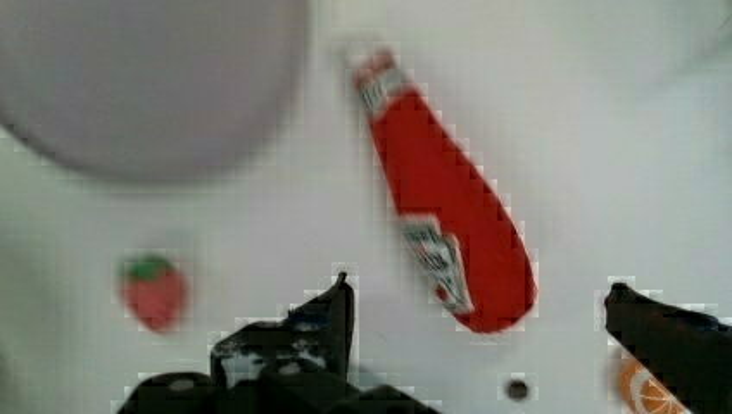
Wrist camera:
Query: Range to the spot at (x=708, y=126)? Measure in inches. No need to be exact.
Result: Close to 14 inches.
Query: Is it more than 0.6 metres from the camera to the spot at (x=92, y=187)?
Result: no
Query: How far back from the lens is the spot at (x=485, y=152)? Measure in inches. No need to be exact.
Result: Roughly 14 inches from the viewpoint.
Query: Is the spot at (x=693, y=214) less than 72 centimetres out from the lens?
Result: yes
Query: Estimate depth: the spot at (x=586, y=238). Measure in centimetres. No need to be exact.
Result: Maybe 35 centimetres.
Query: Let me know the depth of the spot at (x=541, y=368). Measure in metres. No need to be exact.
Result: I'd say 0.35 metres.
